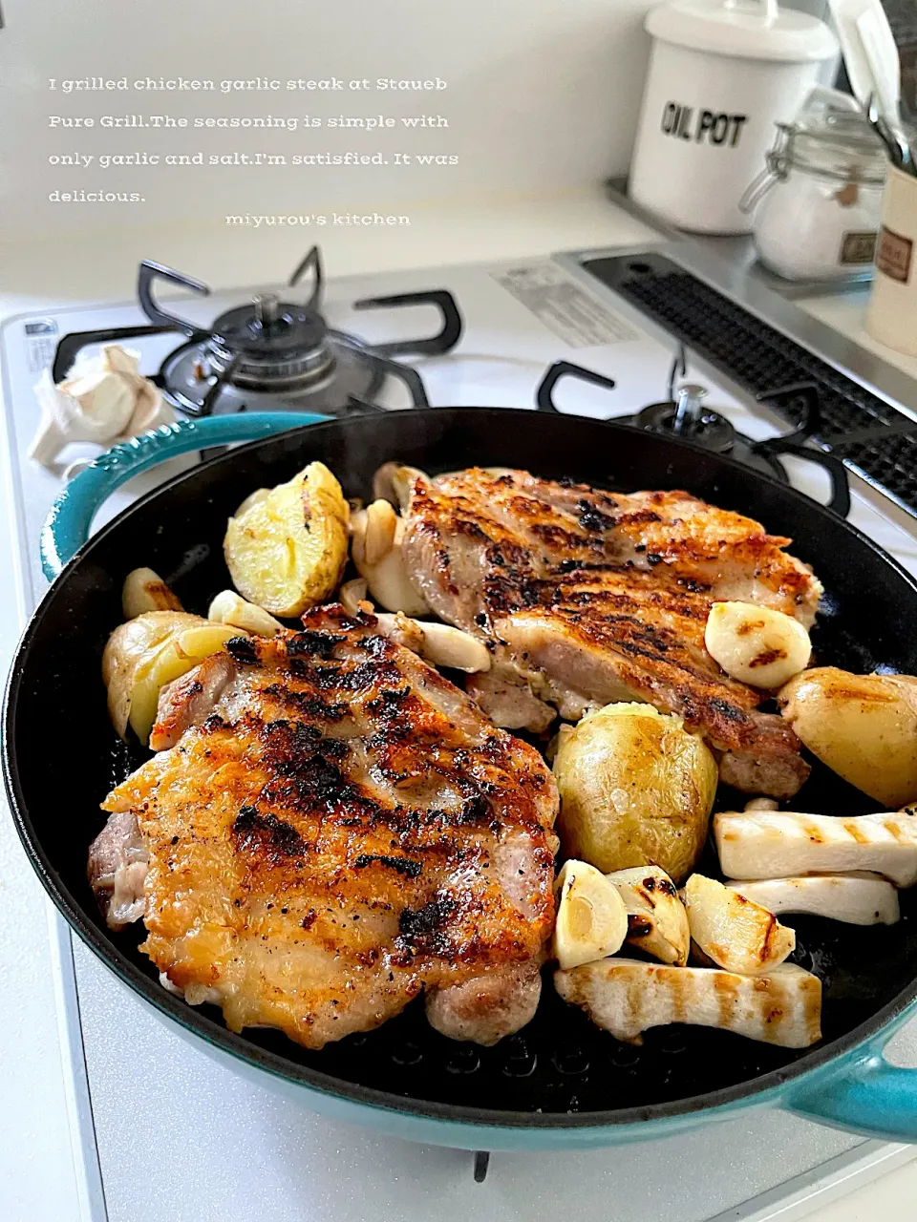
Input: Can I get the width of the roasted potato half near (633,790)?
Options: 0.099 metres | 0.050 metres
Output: 0.050 metres
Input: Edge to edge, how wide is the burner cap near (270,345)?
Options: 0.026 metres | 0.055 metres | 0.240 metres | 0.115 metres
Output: 0.055 metres
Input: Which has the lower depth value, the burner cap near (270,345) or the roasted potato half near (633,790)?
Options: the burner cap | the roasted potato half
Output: the roasted potato half
